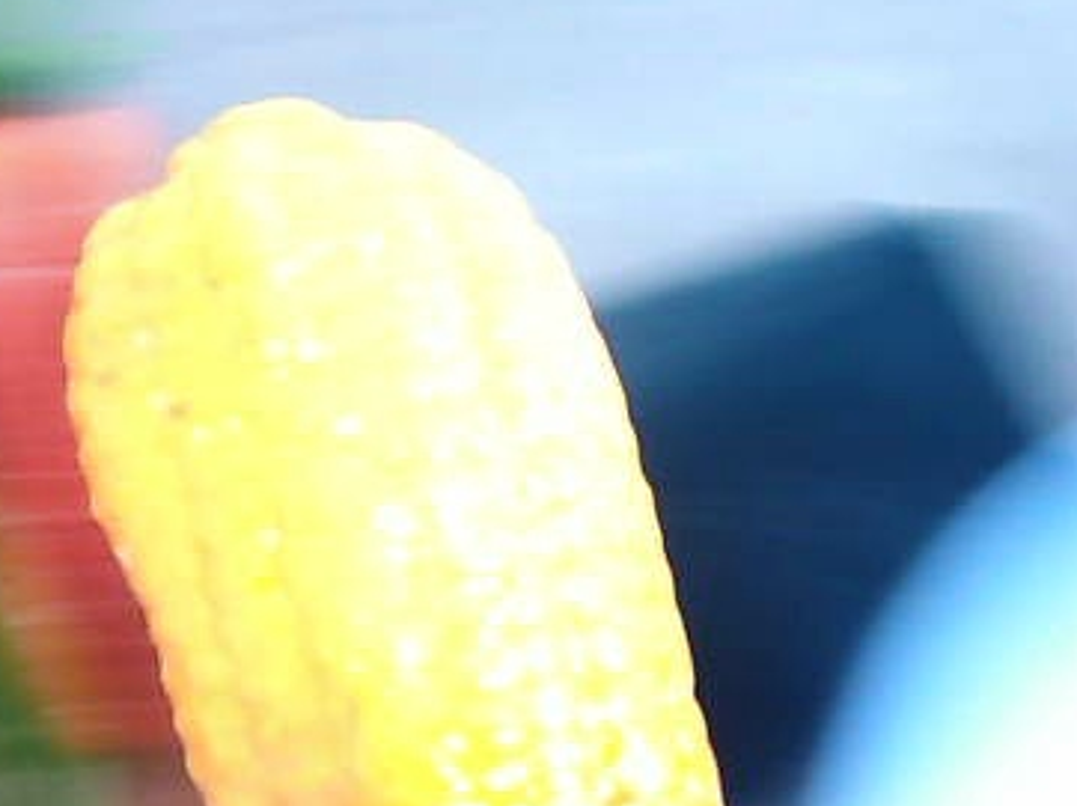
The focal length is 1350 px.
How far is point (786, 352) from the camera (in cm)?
44.2
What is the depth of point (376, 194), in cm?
9.9
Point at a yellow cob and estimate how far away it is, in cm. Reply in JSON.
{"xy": [409, 703], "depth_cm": 8.9}
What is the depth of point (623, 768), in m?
0.095
